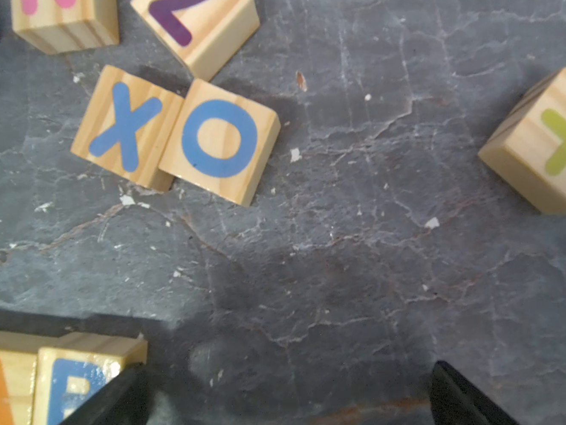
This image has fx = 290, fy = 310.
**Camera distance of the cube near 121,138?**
9.3 centimetres

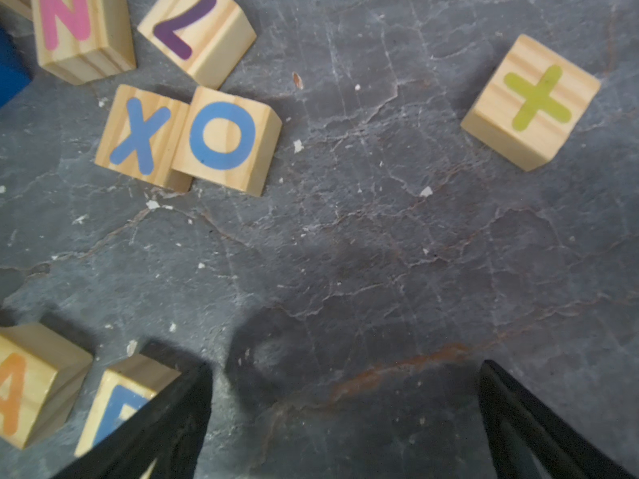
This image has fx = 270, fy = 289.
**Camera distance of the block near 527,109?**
8.9 centimetres

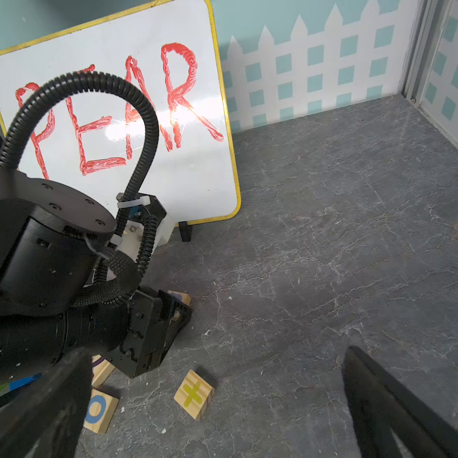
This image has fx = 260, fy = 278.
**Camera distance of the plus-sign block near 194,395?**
25.4 centimetres

